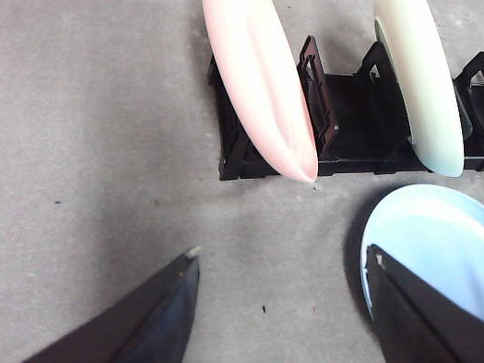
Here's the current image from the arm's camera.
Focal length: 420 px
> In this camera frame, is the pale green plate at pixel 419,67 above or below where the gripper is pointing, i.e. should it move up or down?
Up.
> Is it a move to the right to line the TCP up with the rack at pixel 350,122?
Yes.
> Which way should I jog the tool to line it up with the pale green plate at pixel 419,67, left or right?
Right.
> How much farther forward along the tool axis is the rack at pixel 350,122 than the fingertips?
Around 32.4 centimetres.
